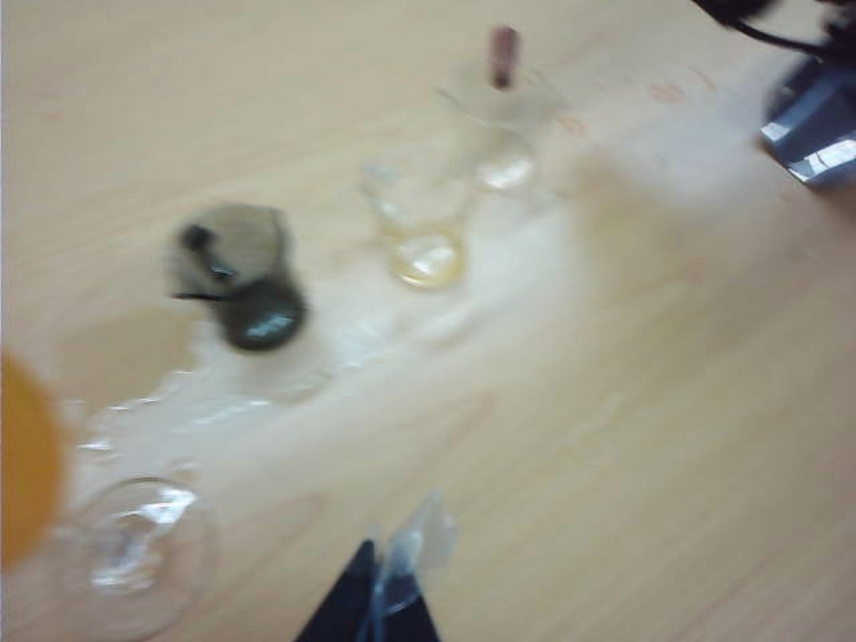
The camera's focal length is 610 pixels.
Question: In the gripper's frame, what is the left/right and up/down move toward the goblet located at (119, 567)?
A) right: 5.5 in, up: 6.2 in
B) right: 5.5 in, down: 6.2 in
C) left: 5.5 in, down: 6.2 in
D) left: 5.5 in, up: 6.2 in
Answer: C

Question: What's the approach distance from the fingertips to the goblet located at (119, 567)?
A) 10.1 in
B) 20.3 in
C) 41.0 in
D) 5.0 in
Answer: D

